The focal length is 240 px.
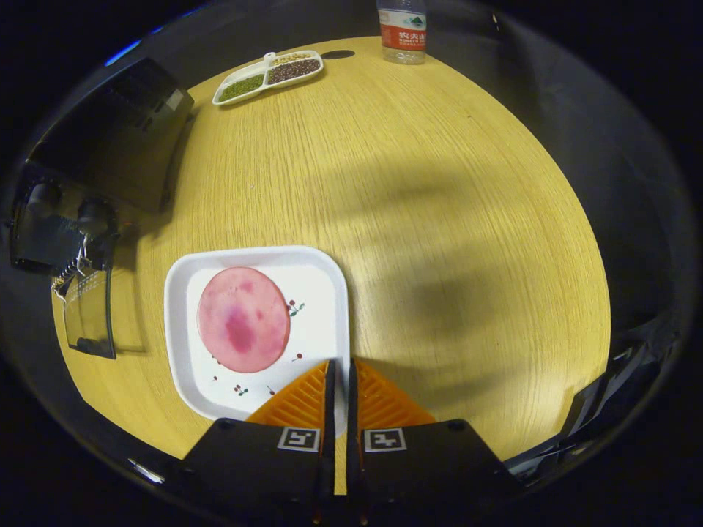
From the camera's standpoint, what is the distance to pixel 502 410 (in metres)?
0.12

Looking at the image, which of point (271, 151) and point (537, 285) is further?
point (271, 151)

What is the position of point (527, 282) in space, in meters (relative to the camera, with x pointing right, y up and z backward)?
(0.132, -0.016, -0.139)

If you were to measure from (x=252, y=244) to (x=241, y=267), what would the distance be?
0.02 m

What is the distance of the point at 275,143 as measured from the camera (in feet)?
0.62

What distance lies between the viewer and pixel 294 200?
17.2cm

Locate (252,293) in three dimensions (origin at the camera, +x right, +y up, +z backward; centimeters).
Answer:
(-6.9, -2.4, -15.4)

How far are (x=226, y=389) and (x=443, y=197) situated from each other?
0.24m

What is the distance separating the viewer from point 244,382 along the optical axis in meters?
0.14

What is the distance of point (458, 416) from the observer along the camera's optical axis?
0.12 meters

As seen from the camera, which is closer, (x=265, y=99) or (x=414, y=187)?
(x=414, y=187)

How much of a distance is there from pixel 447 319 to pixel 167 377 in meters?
0.27

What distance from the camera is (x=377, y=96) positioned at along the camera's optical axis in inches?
7.56

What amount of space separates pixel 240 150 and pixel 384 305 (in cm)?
21.6

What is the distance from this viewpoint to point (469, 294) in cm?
14.4

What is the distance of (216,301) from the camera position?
0.16 metres

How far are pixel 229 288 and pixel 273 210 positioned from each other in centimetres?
7.6

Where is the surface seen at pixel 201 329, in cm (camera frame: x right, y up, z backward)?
(-12.0, -6.1, -15.4)

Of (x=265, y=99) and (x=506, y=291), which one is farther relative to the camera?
(x=265, y=99)

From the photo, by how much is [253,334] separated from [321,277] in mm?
67

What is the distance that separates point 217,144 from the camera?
0.663ft
